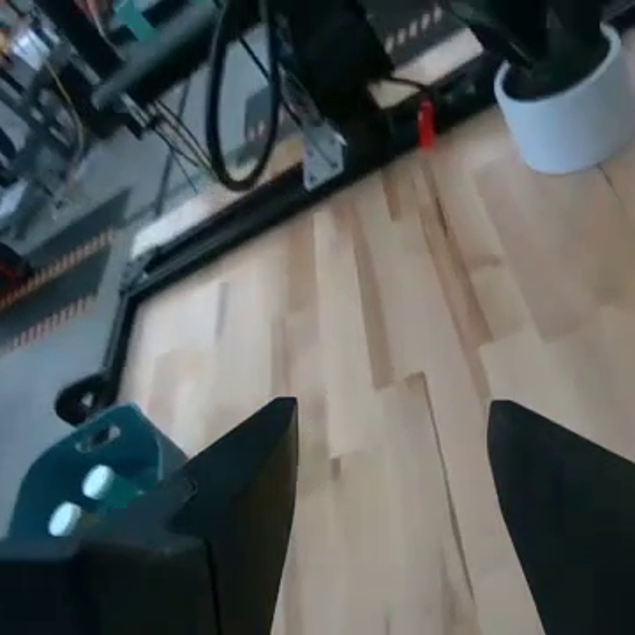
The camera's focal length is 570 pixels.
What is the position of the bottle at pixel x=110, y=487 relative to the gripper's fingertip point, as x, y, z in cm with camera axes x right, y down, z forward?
[-20.0, 11.5, 35.3]
